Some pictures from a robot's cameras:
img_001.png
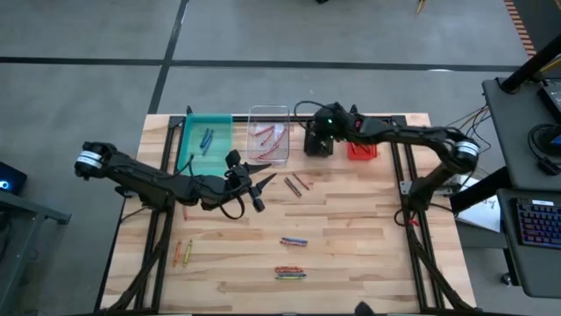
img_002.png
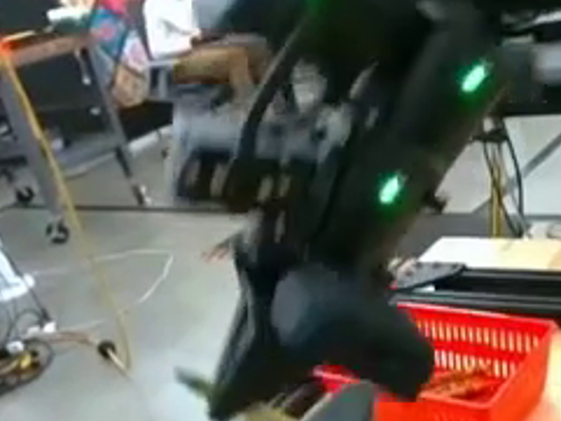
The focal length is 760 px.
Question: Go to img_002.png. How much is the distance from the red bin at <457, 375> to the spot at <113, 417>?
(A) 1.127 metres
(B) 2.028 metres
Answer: (B)

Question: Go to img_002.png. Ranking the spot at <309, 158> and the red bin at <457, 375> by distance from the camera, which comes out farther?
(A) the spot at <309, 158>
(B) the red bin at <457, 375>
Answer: (B)

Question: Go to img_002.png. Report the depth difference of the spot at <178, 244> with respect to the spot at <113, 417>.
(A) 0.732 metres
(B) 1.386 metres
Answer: (B)

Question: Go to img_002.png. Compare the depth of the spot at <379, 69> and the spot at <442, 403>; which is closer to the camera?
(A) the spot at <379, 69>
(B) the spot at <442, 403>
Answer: (A)

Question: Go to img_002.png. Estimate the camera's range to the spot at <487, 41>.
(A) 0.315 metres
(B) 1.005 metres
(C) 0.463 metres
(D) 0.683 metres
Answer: (A)

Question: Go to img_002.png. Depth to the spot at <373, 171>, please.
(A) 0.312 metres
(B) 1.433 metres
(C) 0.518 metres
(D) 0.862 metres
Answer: (A)

